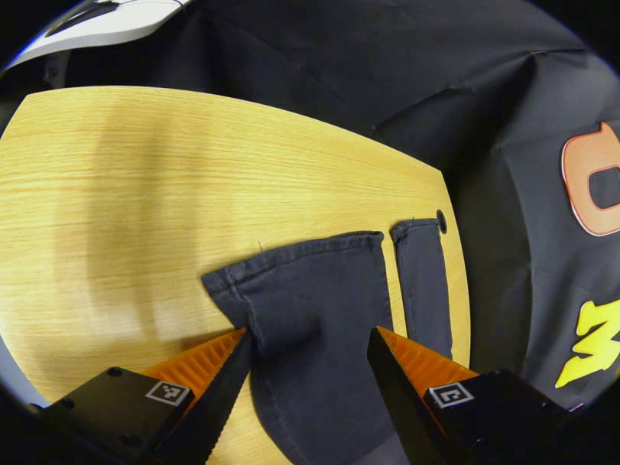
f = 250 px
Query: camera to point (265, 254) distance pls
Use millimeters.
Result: It's roughly 166 mm from the lens.
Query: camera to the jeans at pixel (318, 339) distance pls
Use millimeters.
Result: It's roughly 175 mm from the lens.
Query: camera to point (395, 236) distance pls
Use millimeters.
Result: It's roughly 279 mm from the lens.
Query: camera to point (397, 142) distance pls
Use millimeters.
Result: It's roughly 664 mm from the lens.
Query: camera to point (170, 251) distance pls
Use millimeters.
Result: It's roughly 128 mm from the lens.
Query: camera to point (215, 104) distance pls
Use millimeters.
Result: It's roughly 167 mm from the lens.
